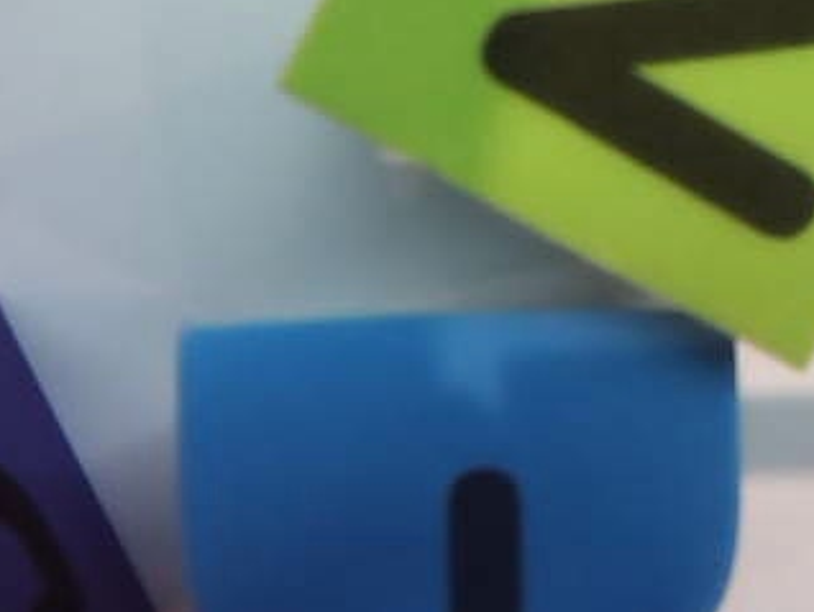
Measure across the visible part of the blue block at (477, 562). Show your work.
Actual size ~ 4.6 cm
Edge pixels: (190, 562), (728, 562)
Size in the image = 728 - 190 = 538 px
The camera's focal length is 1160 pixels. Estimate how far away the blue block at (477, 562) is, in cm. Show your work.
Depth = focal length * actual size / size in the image = 1160 * 4.6 / 538 = 9.9 cm
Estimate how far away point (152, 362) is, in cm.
14.7
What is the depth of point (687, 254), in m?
0.089
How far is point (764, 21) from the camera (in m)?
0.086
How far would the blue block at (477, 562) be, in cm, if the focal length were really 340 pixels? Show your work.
Depth = focal length * actual size / size in the image = 340 * 4.6 / 538 = 2.9 cm
